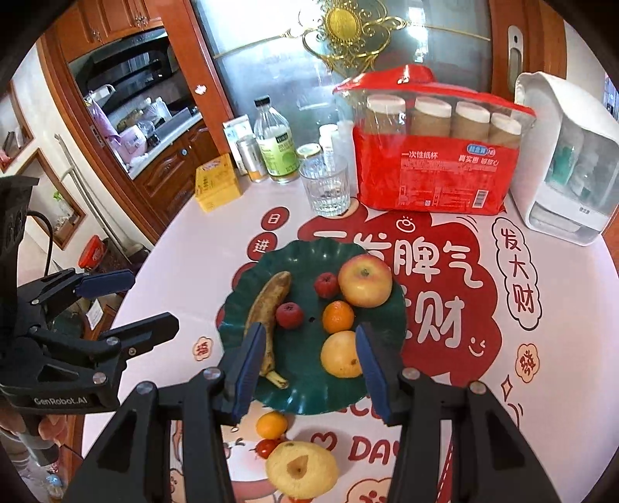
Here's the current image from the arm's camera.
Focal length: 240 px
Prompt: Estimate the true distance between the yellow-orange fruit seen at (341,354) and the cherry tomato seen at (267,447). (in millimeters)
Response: 139 millimeters

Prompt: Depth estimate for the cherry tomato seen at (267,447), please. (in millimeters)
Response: 205 millimeters

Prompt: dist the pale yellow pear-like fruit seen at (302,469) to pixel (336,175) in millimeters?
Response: 391 millimeters

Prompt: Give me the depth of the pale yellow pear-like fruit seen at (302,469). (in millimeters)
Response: 158 millimeters

